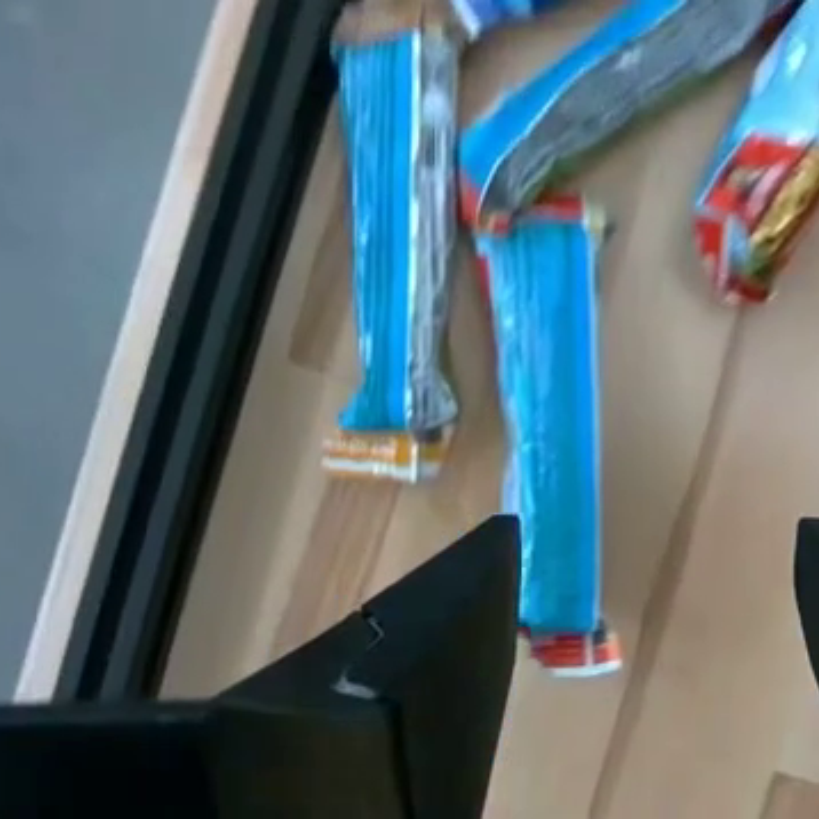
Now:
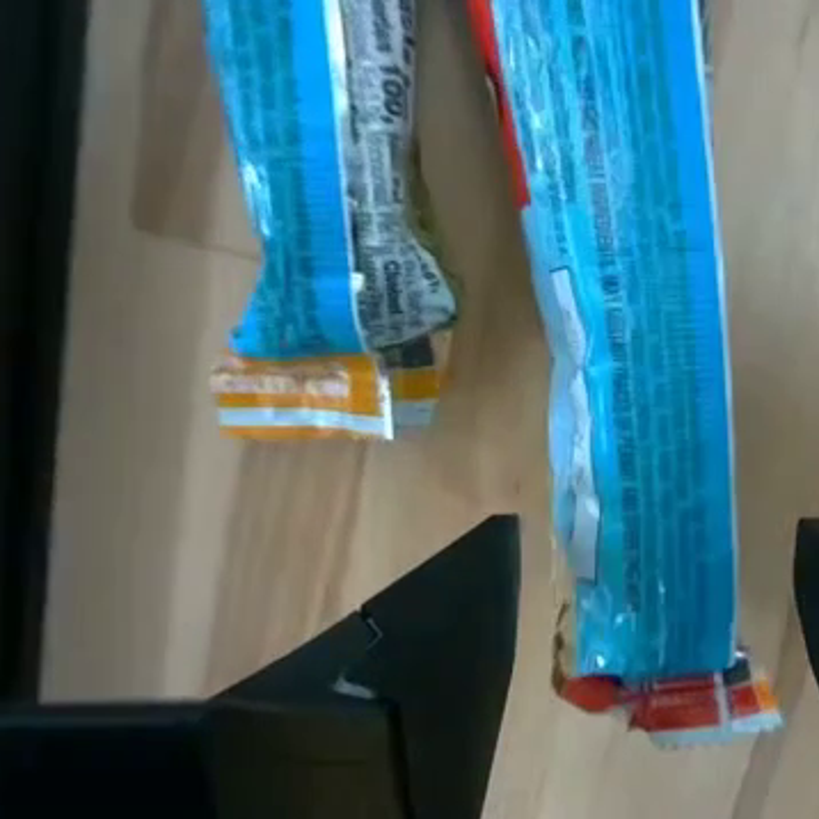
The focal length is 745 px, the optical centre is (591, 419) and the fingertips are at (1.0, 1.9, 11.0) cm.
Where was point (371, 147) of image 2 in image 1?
[423, 330]
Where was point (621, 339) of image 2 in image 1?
[538, 431]
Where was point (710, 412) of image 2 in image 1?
[587, 471]
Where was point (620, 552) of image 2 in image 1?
[533, 545]
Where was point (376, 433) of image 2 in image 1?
[406, 478]
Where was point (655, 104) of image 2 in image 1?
[564, 319]
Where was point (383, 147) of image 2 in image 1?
[429, 330]
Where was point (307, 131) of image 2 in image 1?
[394, 319]
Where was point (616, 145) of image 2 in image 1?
[543, 337]
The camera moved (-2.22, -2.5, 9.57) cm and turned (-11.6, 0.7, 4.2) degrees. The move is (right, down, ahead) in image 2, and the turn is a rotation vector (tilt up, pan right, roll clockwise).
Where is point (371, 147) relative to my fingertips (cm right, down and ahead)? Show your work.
Match in image 1: (423, 330)
Lens distortion: small, but the parallax is too slight for a reliable depth
Depth ≈ 10.2 cm
Right of the camera = (x − centre x) × depth ÷ focal length = (371 − 591) × 10.2 ÷ 745 = -3.0 cm
Down from the camera = (y − centre y) × depth ÷ focal length = (147 − 419) × 10.2 ÷ 745 = -3.7 cm
Offset = (right, down, depth) − fingertips = (-3.0, -3.7, 10.2) − (1.0, 1.9, 11.0) = (-4.0, -5.6, -0.8) cm
Would closing now pinch that exact spot? no
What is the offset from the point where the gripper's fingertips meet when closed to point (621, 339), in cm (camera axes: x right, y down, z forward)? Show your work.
Match in image 1: (538, 431)
Lens distortion: small
With the camera's turn undone = (538, 431) rotated by (11.6, -0.7, -4.2) degrees = (523, 283)
Parallax in x = 523 − 621 = -98 px
Pixels from centre = 523 − 591 = -68 px
Depth = (focal length × move right − pixels from centre × move ahead) ÷ parallax = (745 × (-2.22) − (-68) × 9.57) ÷ (-98) = (-1653.9 − (-650.76)) ÷ (-98) = -1003.14 ÷ (-98) = 10.2 cm
Right of the camera = (x − centre x) × depth ÷ focal length = (621 − 591) × 10.2 ÷ 745 = 0.4 cm
Down from the camera = (y − centre y) × depth ÷ focal length = (339 − 419) × 10.2 ÷ 745 = -1.1 cm
Offset = (right, down, depth) − fingertips = (0.4, -1.1, 10.2) − (1.0, 1.9, 11.0) = (-0.6, -3.0, -0.8) cm
Would closing now pinch that exact spot? no
